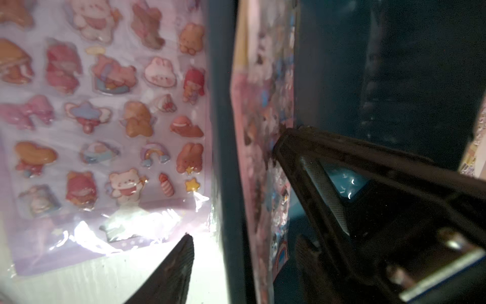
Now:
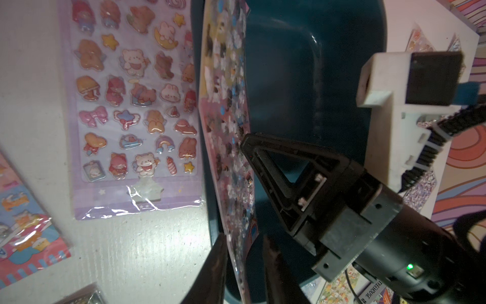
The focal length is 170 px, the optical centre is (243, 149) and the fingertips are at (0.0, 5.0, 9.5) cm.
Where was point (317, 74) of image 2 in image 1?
[372, 47]
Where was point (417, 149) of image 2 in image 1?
out of view
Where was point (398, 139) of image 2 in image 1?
out of view
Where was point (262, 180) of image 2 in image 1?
[312, 211]
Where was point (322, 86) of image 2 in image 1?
[379, 65]
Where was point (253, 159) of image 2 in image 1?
[297, 174]
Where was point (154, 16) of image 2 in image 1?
out of view
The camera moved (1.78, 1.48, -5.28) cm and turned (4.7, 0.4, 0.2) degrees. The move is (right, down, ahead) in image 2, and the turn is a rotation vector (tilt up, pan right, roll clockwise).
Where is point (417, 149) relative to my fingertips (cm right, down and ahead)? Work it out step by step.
Same point in image 1: out of view, so can't triangulate
Depth ≈ 11.0 cm
Right of the camera = (x - centre x) * depth / focal length = (417 - 243) * 11.0 / 170 = 11.3 cm
Down from the camera = (y - centre y) * depth / focal length = (149 - 149) * 11.0 / 170 = 0.0 cm
Offset = (right, down, depth) - fingertips = (11.3, 0.0, 11.0) - (0.0, 5.0, 9.5) = (11.3, -5.0, 1.5) cm
Between the fingers? no
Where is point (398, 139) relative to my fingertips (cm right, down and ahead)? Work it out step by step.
Same point in image 1: out of view, so can't triangulate
Depth ≈ 11.2 cm
Right of the camera = (x - centre x) * depth / focal length = (398 - 243) * 11.2 / 170 = 10.2 cm
Down from the camera = (y - centre y) * depth / focal length = (139 - 149) * 11.2 / 170 = -0.7 cm
Offset = (right, down, depth) - fingertips = (10.2, -0.7, 11.2) - (0.0, 5.0, 9.5) = (10.2, -5.7, 1.7) cm
Between the fingers? no
